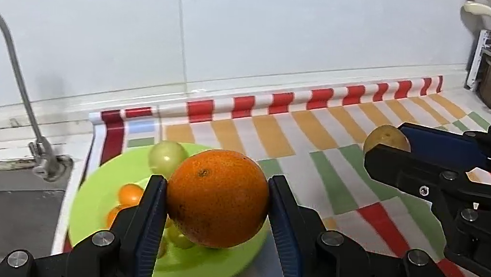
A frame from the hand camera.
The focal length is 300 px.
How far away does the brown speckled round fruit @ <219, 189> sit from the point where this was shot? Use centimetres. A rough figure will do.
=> 10 cm or so.
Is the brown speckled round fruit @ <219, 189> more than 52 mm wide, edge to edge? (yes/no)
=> no
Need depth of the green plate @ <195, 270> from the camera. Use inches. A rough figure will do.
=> 10 in.
